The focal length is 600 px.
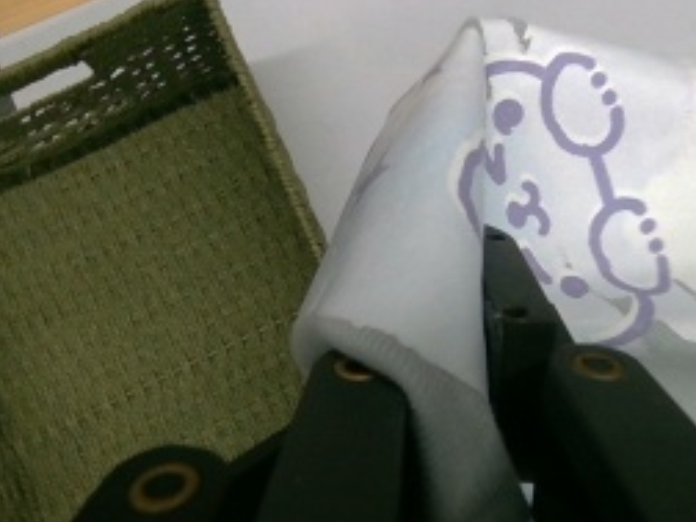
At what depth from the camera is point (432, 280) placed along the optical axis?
0.09 metres

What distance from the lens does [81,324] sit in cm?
43.1

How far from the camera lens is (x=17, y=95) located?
1.477ft

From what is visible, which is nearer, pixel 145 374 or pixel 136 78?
pixel 136 78

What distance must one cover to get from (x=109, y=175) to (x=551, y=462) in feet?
1.40

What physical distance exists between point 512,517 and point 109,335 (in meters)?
0.40

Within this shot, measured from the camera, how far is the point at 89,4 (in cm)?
45.8

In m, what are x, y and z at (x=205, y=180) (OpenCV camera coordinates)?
(-0.102, -0.058, 0.438)

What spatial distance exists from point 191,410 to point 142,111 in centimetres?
21.5

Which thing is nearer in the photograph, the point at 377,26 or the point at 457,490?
the point at 457,490

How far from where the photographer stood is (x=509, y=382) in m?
0.08

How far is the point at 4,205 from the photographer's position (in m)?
0.44

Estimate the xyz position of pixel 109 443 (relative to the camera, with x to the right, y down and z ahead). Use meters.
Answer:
(-0.163, 0.125, 0.423)

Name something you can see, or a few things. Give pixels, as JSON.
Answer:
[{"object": "cloth", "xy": [647, 225]}]

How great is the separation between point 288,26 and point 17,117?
7.78 inches

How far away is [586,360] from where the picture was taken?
7.4cm

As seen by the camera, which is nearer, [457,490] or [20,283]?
[457,490]

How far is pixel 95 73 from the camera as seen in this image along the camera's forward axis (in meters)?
0.38
